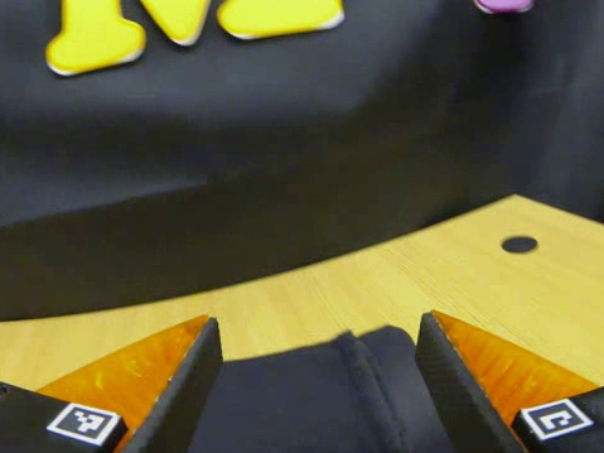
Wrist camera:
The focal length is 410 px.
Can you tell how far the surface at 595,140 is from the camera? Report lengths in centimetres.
~49.0 centimetres
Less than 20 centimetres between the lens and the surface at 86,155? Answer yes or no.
no
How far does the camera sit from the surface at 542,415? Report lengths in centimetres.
~7.1 centimetres
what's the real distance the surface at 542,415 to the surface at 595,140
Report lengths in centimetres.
~60.9 centimetres
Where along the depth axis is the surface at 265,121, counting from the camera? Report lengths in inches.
~13.8 inches
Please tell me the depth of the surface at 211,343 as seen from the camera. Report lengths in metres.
~0.140 metres
